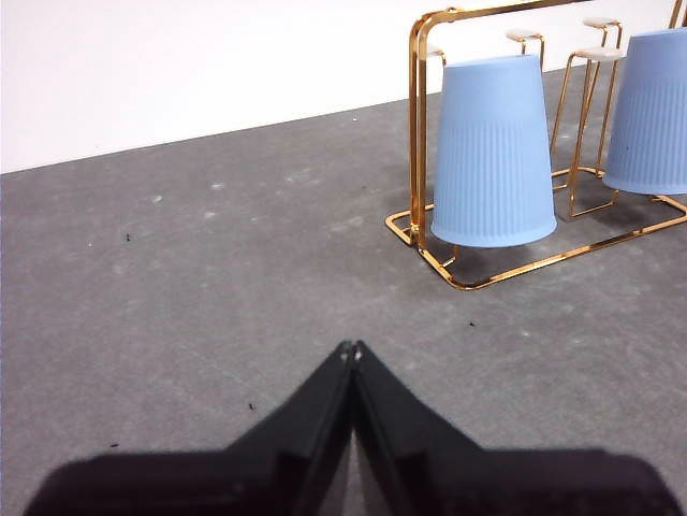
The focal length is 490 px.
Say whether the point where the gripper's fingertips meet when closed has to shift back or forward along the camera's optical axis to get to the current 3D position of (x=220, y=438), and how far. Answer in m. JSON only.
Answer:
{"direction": "forward", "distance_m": 0.123}

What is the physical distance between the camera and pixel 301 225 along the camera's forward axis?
447 mm

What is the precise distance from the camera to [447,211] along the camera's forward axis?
317mm

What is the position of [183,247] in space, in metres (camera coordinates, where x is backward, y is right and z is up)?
(-0.428, -0.147, 0.010)

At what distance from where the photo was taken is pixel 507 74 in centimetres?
27.4

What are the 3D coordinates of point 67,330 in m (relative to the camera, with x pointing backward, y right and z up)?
(-0.341, -0.198, -0.050)

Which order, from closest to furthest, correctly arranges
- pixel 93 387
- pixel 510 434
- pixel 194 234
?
pixel 510 434
pixel 93 387
pixel 194 234

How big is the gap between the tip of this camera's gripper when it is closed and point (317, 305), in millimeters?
212

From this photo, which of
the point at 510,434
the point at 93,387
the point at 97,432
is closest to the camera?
the point at 510,434

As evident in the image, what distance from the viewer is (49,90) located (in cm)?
61.3

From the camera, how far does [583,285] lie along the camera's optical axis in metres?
0.34

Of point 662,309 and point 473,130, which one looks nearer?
point 473,130

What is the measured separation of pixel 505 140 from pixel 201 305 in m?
0.23

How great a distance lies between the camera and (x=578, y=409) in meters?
0.25

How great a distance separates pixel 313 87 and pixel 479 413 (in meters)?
0.59

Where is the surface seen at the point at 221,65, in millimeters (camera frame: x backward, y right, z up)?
(-669, -177, 265)

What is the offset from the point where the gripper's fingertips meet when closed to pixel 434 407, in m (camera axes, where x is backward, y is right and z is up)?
(-0.127, 0.044, -0.053)

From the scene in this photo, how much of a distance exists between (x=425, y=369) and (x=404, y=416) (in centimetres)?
20.1

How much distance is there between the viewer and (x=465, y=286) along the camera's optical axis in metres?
0.35

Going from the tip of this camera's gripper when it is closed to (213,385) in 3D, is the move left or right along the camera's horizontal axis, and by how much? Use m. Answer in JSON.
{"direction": "left", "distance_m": 0.081}

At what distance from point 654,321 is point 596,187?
0.657 ft

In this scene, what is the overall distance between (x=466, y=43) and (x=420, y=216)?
524 mm

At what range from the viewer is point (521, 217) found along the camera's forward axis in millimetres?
300

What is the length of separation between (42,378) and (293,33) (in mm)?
553

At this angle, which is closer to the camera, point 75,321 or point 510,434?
point 510,434

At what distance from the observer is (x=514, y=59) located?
274 mm
